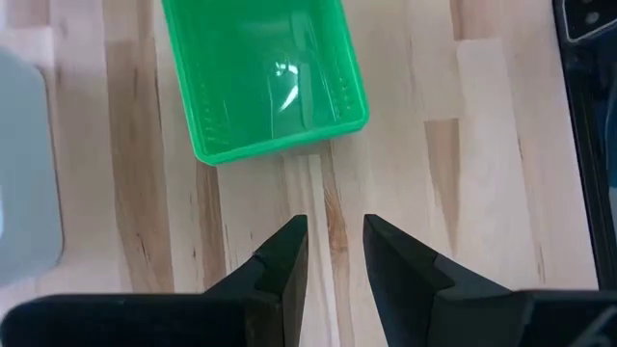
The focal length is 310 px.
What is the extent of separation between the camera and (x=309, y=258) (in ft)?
0.865

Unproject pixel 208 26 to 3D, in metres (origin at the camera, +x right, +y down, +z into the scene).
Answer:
(-0.087, -0.127, 0.264)

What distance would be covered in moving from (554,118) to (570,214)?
0.087 metres

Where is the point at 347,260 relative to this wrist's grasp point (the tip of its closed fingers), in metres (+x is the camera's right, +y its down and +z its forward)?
(0.021, 0.053, 0.155)

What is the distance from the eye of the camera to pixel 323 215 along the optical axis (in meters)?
0.266

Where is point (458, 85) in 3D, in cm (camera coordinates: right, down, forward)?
(13.1, -8.1, 27.6)

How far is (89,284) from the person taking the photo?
256 millimetres

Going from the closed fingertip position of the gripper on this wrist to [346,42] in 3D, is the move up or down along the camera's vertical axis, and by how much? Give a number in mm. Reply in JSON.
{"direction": "up", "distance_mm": 106}

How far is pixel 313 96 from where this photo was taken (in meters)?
0.270

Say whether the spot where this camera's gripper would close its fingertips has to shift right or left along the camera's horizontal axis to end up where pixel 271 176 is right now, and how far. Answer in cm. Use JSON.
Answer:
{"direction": "left", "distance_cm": 4.4}

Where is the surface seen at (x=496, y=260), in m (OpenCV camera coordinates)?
(0.162, 0.074, 0.270)

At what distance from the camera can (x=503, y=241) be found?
0.888 ft

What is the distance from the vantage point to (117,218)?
0.260m

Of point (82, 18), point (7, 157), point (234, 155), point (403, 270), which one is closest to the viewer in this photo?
point (403, 270)

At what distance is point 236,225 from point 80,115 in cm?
16.3

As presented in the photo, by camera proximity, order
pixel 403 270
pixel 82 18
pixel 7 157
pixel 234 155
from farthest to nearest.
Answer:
pixel 82 18
pixel 7 157
pixel 234 155
pixel 403 270

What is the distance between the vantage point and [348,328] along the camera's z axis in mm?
262

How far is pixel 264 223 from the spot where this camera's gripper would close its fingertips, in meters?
0.163

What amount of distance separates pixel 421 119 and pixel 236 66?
16.7 centimetres

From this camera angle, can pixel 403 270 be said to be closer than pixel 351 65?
Yes

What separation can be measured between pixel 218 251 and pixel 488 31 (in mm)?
308

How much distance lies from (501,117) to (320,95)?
0.535ft

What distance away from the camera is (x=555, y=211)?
0.274m

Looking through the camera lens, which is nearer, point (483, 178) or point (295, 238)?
point (295, 238)

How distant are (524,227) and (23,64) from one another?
0.439m

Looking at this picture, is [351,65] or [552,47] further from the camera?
[552,47]

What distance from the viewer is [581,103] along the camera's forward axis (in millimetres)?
278
